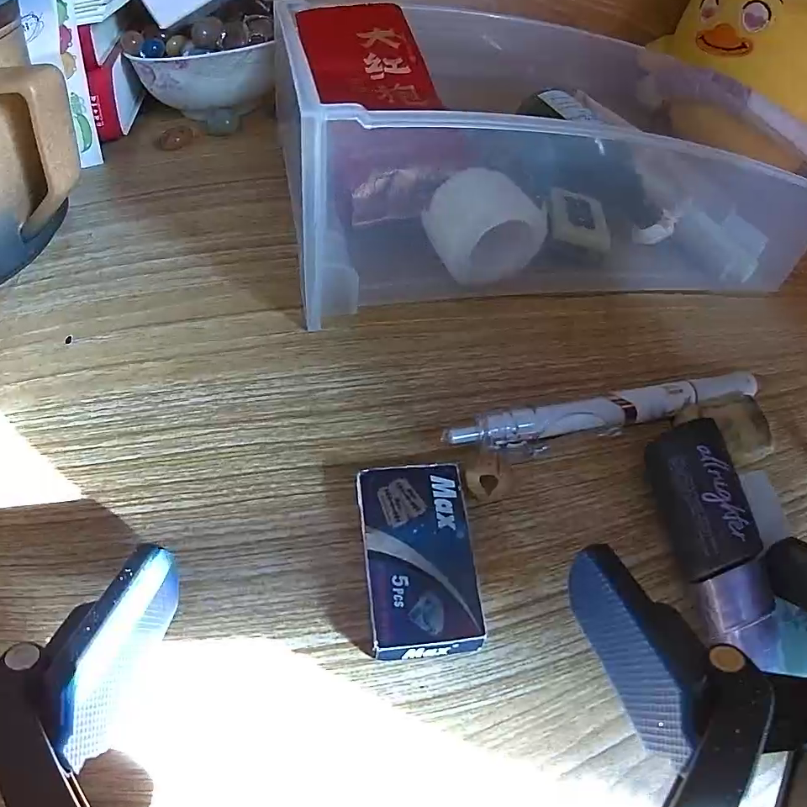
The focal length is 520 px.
Question: will need to grip the blue Max box, how wide is it
[1] 0.003 m [2] 0.026 m [3] 0.006 m [4] 0.012 m
Answer: [2] 0.026 m

Question: What's the straight distance from the white pen at pixel (x=520, y=428) over to the blue Max box at pixel (x=413, y=511)?
[1] 0.026 m [2] 0.041 m
Answer: [2] 0.041 m

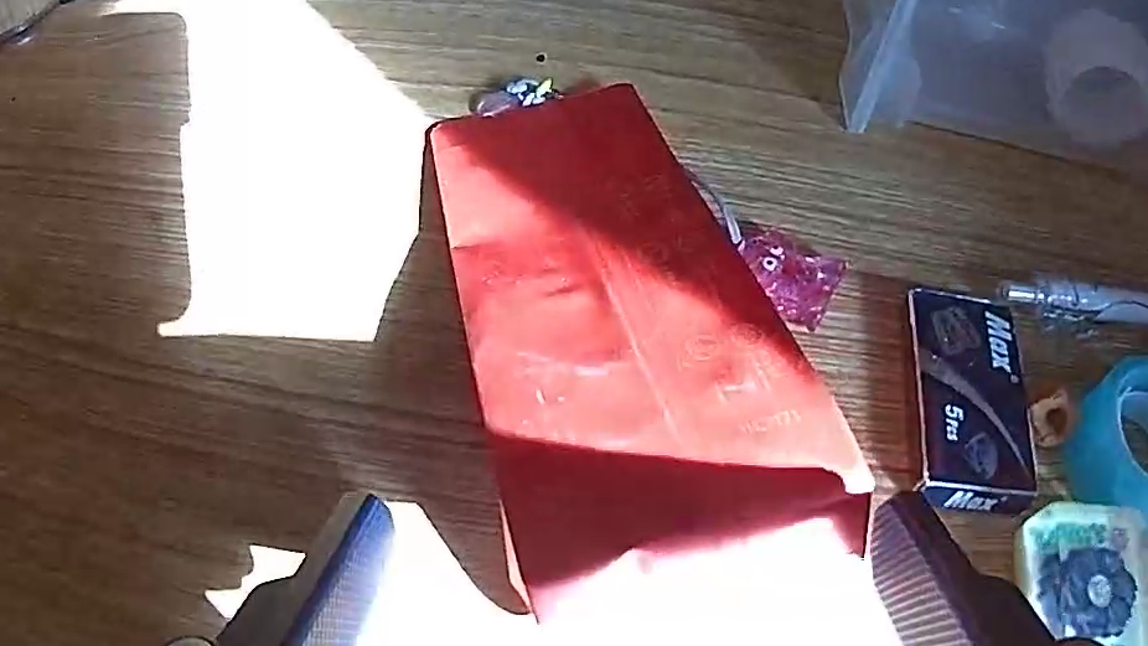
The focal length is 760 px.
Question: will need to grip the red pouch at pixel (x=658, y=419), how wide is it
[1] 0.088 m [2] 0.052 m [3] 0.031 m
Answer: [2] 0.052 m

